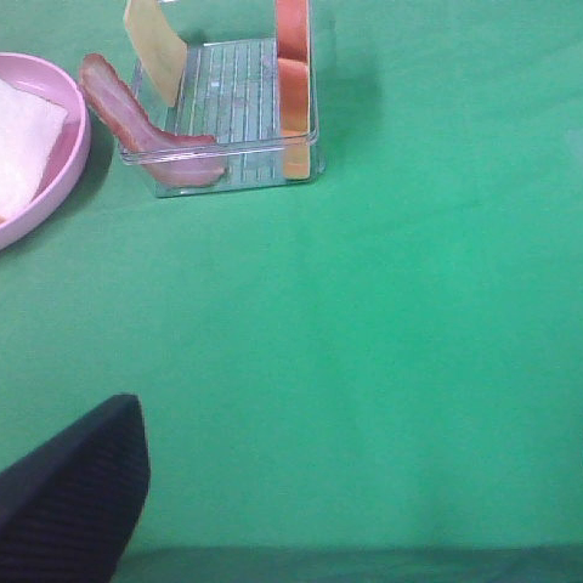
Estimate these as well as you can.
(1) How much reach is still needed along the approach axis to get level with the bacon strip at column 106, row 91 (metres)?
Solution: 0.303
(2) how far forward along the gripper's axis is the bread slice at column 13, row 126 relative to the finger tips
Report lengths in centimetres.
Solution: 36.0
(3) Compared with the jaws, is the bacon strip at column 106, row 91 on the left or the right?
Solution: left
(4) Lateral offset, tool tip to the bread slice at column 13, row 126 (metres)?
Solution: left by 0.242
